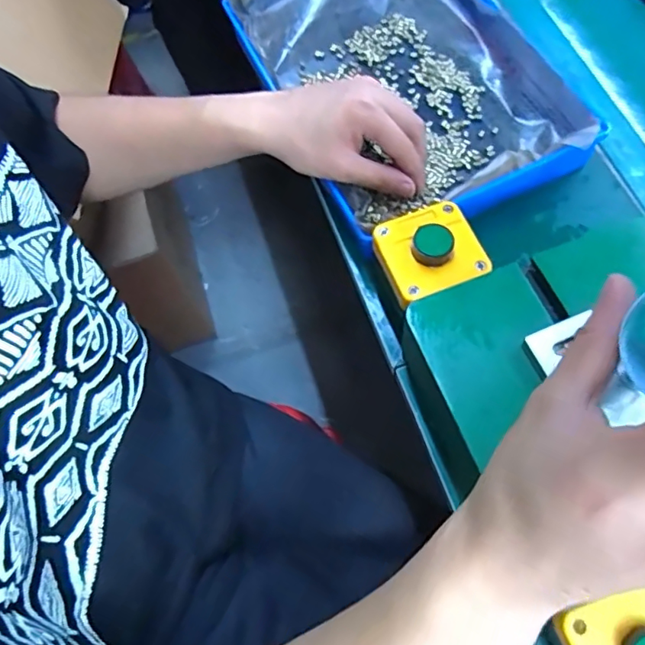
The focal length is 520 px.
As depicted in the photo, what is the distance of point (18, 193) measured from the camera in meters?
0.325

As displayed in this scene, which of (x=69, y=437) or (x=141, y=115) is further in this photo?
(x=141, y=115)

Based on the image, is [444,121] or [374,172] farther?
[444,121]

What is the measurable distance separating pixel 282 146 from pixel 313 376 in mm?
813

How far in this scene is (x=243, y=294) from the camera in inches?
48.77

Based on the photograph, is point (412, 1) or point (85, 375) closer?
point (85, 375)

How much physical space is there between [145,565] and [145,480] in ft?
0.193

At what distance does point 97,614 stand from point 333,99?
396 mm

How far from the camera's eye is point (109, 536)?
1.265ft

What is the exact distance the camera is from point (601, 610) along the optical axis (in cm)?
27.1

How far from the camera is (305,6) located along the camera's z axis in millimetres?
521

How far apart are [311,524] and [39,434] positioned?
0.245m

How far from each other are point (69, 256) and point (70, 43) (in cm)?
51.0

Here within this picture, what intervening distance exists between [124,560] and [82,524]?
1.59 inches

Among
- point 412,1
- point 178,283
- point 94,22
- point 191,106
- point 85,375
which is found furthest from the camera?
point 178,283

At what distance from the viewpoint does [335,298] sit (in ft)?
3.830

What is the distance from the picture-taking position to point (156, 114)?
0.426m

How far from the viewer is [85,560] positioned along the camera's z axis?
0.366m

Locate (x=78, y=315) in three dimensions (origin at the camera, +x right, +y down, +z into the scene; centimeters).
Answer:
(-16.0, -0.5, 35.7)

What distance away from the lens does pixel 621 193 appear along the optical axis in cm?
44.1

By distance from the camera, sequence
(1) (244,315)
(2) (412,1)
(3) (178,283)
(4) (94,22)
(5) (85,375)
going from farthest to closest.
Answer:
(1) (244,315)
(3) (178,283)
(4) (94,22)
(2) (412,1)
(5) (85,375)

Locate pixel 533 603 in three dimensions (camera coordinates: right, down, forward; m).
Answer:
(0.085, 0.113, 0.207)

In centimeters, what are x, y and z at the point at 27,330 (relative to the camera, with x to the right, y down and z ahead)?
(-17.2, 0.4, 32.0)
